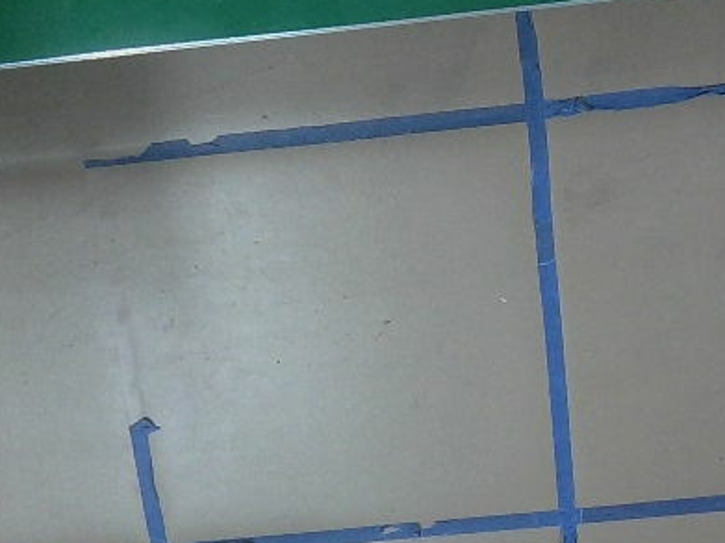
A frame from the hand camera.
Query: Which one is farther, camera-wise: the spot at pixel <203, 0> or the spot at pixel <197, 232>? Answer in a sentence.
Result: The spot at pixel <197, 232> is deeper.
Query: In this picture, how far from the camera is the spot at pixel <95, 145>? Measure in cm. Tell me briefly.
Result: Roughly 48.8 cm.
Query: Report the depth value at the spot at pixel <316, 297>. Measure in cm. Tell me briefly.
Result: Somewhere near 49.3 cm.
